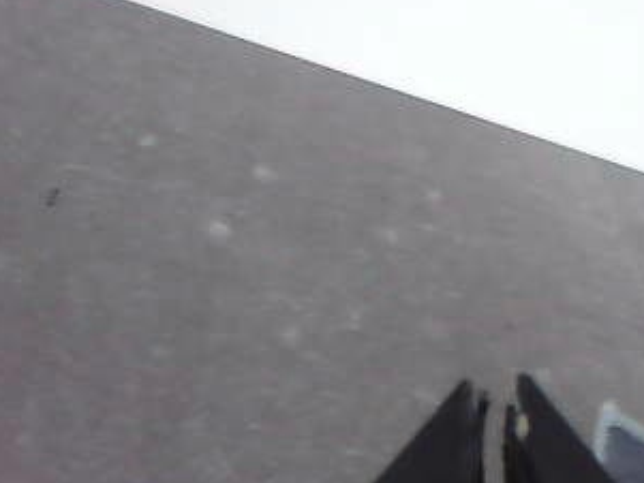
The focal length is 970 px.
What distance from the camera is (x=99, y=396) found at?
0.387 m

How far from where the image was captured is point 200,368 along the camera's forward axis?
0.418 metres

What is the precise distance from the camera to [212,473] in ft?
1.222

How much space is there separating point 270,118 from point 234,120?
29 millimetres

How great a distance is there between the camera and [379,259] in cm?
53.6

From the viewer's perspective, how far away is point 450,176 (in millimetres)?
660

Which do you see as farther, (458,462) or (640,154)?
(640,154)

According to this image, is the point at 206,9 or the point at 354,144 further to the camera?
the point at 206,9

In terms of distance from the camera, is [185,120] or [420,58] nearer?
[185,120]

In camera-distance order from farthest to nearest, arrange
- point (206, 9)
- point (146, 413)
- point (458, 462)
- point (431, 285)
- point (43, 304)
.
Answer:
point (206, 9)
point (431, 285)
point (43, 304)
point (146, 413)
point (458, 462)

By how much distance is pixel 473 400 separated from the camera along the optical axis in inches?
4.58

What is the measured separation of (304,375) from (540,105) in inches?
15.98

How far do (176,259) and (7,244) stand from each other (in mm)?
71

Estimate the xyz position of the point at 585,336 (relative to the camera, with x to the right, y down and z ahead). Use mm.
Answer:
(148, 55, 540)

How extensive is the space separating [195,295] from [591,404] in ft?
0.662

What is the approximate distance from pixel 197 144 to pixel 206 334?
174mm

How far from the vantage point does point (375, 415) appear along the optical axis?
42.6 cm

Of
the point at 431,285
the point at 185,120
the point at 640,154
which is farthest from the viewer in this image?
the point at 640,154

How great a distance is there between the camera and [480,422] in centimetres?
11.0

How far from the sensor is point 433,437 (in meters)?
0.108

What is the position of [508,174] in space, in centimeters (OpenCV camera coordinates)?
(13.4, -4.9, 69.7)

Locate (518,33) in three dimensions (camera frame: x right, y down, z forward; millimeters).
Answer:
(149, -160, 727)

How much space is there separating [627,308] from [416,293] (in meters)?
0.152
